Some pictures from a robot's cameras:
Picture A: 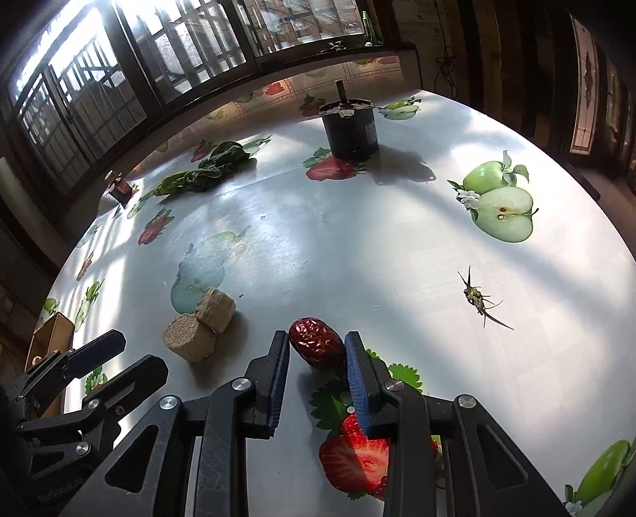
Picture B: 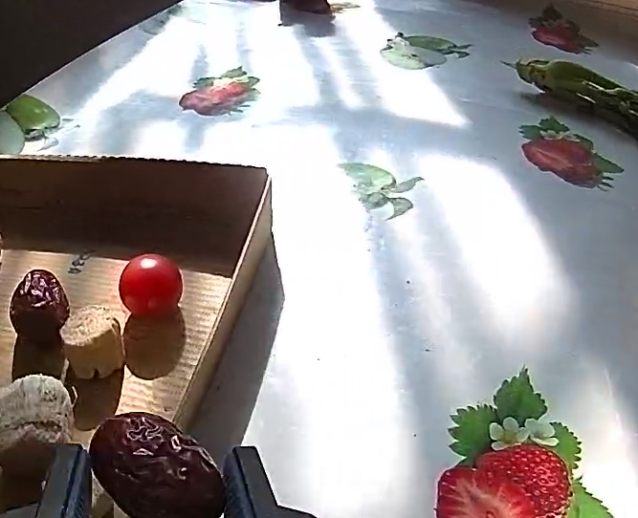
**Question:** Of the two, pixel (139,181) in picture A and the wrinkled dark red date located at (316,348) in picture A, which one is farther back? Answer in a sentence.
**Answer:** Of pixel (139,181) in picture A and the wrinkled dark red date located at (316,348) in picture A, the one with the larger depth is pixel (139,181) in picture A.

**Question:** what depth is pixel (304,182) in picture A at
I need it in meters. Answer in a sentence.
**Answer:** The depth of pixel (304,182) in picture A is 0.243 meters.

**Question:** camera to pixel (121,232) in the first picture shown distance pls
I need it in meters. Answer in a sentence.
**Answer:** The scene depth at pixel (121,232) in the first picture shown is 0.352 meters.

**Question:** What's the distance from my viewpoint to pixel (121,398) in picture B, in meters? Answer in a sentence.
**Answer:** Measured from the camera, pixel (121,398) in picture B is 0.233 meters away.

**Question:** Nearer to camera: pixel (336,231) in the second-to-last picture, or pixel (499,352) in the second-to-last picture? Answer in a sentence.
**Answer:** For pixel (336,231) in the second-to-last picture versus pixel (499,352) in the second-to-last picture, closer to the camera is pixel (499,352) in the second-to-last picture.

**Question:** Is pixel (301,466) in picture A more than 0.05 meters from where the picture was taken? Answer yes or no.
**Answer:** Yes

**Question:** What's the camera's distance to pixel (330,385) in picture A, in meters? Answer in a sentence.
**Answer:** The z-distance from the camera to pixel (330,385) in picture A is 0.119 meters.

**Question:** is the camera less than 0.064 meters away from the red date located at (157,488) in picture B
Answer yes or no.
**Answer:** No

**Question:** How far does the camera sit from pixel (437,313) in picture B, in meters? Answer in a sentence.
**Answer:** The z-distance from the camera to pixel (437,313) in picture B is 0.273 meters.

